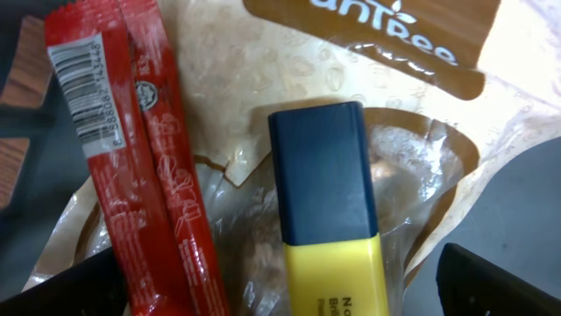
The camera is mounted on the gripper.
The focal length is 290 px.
Suppose the fingertips of the gripper sit at the origin. Along the camera axes, x right, y down, z forward, where is the red packet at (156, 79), in millimeters? -> (-31, -54, -23)
